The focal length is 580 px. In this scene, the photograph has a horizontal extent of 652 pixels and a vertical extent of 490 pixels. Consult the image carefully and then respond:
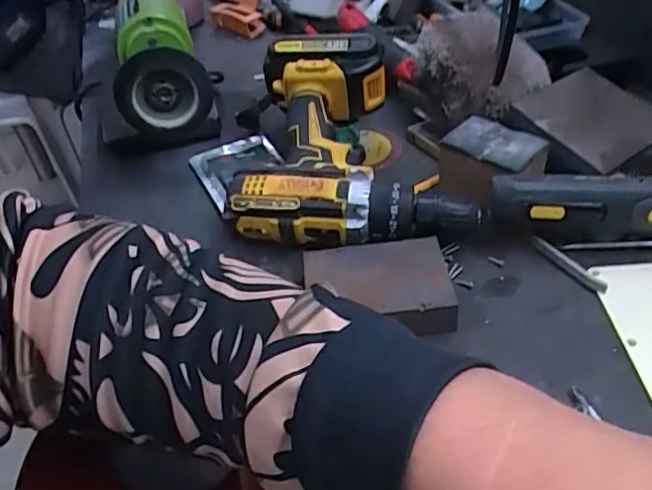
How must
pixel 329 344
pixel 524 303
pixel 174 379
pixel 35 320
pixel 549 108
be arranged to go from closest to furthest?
pixel 329 344 → pixel 174 379 → pixel 35 320 → pixel 524 303 → pixel 549 108

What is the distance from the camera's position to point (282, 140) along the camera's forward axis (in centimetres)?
60.6

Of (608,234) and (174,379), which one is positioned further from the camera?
(608,234)

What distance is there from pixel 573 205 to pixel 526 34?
0.328 meters

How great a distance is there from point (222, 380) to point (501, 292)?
10.74 inches

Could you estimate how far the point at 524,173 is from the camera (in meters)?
0.449

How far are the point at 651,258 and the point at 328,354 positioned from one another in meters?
0.343

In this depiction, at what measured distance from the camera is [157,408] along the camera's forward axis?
0.232 meters

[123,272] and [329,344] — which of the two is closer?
[329,344]

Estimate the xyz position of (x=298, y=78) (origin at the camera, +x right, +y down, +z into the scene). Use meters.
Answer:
(-0.025, -0.151, 0.530)

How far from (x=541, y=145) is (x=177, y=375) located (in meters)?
0.358

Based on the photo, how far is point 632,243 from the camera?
0.443 meters

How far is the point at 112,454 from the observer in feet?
0.902

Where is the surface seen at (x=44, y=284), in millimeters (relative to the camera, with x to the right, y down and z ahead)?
(-118, 16, 243)

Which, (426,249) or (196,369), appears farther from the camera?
(426,249)

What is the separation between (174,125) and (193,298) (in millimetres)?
334

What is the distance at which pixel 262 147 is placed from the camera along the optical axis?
60.1cm

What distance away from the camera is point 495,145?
471 millimetres

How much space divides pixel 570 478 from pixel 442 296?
239mm

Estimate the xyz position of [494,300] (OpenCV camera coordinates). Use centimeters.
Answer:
(12.0, 3.9, 41.5)

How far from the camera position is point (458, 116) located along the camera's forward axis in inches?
20.90

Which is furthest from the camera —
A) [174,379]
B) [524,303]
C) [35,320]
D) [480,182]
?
[480,182]

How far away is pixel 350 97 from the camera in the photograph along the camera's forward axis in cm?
54.6
